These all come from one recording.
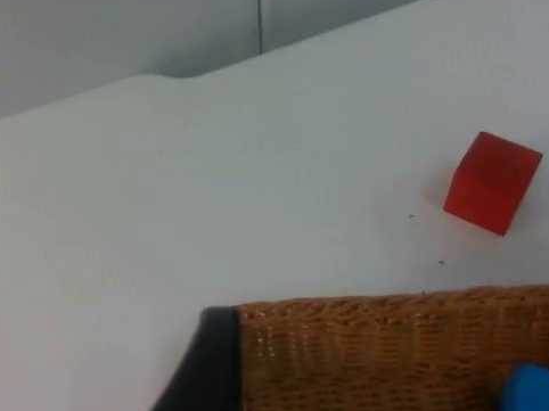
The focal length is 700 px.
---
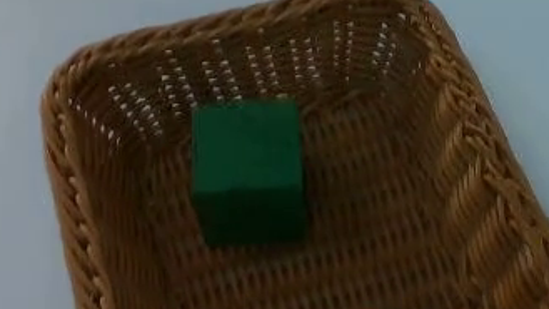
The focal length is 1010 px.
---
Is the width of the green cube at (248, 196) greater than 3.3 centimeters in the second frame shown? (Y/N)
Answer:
Y.
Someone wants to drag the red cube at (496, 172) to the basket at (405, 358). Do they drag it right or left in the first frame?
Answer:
Left.
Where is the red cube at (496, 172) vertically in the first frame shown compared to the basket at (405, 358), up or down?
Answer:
Up.
